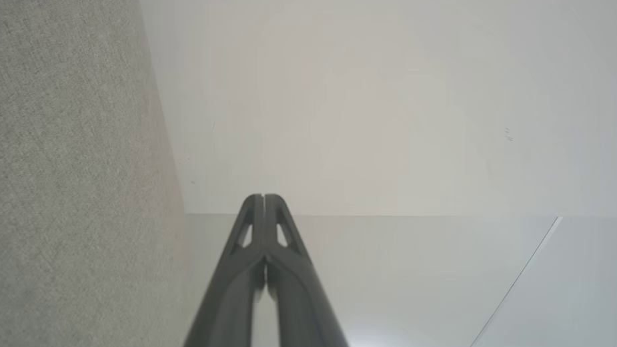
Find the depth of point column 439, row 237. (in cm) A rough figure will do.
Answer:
roughly 79 centimeters
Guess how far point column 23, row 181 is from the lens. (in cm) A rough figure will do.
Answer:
roughly 15 centimeters
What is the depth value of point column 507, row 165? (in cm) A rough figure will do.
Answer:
roughly 66 centimeters
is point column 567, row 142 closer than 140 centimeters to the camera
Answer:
yes
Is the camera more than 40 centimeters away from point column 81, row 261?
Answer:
no
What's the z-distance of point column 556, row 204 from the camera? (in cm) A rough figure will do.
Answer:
roughly 73 centimeters
